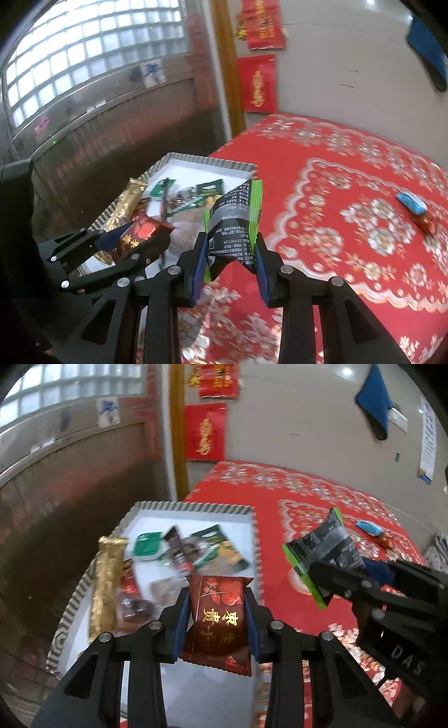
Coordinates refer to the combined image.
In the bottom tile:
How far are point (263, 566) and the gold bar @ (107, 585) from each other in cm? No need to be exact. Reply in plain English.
Around 22 cm.
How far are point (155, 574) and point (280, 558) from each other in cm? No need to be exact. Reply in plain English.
Around 19 cm.
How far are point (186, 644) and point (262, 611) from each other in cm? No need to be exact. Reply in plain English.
Around 5 cm.
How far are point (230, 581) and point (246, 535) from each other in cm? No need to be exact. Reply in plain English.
Around 19 cm.
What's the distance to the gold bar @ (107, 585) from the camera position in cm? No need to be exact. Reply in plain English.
Maybe 18 cm.
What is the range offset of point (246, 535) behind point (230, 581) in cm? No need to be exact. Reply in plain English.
Point (246, 535) sits 18 cm further back.
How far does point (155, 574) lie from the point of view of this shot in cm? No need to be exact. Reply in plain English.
23 cm, roughly.
